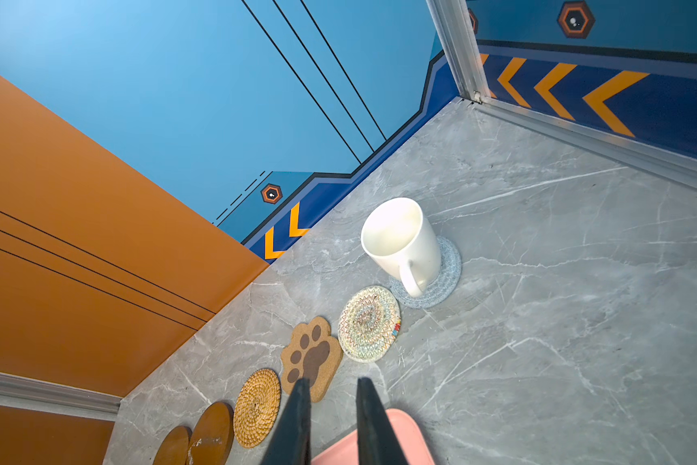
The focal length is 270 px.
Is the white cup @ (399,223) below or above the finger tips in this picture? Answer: above
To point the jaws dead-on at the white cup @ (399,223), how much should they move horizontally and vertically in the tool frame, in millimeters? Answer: 87 right / 65 down
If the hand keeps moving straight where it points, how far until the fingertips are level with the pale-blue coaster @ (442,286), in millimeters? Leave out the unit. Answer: 230
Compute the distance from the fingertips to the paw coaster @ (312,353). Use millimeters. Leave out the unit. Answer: 362
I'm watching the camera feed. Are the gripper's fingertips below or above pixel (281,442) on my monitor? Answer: above
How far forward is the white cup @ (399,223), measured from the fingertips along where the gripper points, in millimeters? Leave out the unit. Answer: 273
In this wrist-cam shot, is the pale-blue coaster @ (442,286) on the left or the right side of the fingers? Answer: right
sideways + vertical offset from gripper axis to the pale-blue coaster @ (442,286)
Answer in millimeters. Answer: 142 right / 131 down
